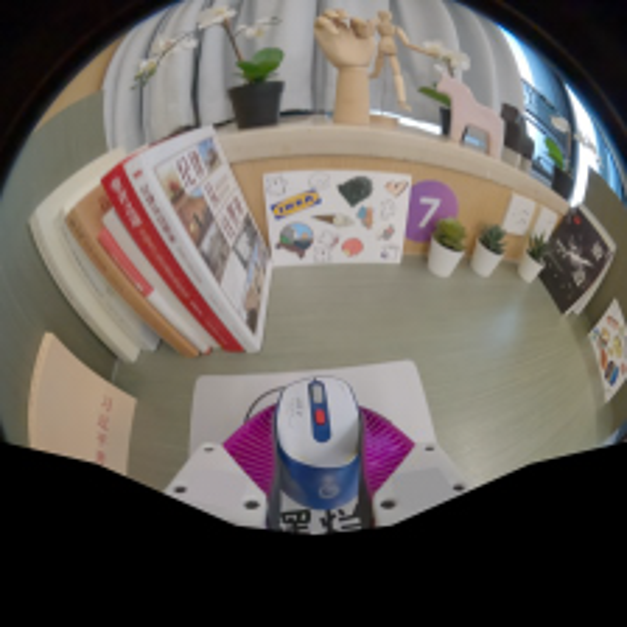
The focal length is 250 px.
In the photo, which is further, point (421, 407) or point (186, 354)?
point (186, 354)

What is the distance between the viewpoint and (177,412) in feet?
0.76

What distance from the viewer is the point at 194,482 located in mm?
67

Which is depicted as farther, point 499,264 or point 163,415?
point 499,264

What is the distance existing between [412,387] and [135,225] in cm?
31.3

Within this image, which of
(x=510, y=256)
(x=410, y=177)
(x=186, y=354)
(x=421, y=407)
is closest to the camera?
(x=421, y=407)

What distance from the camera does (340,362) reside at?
27.7cm

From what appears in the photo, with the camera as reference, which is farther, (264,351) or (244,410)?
(264,351)

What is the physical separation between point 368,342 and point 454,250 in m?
0.22

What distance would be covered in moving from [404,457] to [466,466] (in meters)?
0.19

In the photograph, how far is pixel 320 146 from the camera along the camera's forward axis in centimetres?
26.3

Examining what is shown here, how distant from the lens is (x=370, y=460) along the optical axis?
0.09m

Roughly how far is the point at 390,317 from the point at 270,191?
0.24 metres

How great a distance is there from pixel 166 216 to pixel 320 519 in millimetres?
288

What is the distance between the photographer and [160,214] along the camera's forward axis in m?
0.14

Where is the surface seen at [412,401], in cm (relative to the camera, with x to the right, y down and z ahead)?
(10.8, 9.7, 24.0)

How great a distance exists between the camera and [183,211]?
16.7cm

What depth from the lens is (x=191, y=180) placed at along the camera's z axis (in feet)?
0.59

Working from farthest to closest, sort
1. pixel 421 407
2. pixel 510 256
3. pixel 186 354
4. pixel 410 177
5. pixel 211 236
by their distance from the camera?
pixel 510 256 → pixel 410 177 → pixel 186 354 → pixel 421 407 → pixel 211 236

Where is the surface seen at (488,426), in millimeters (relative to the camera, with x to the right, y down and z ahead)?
(207, 136, 209)

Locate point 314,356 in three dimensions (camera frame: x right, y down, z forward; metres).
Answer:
(0.001, 0.051, 0.282)

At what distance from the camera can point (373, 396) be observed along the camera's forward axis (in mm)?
248

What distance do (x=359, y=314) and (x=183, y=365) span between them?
0.24 m
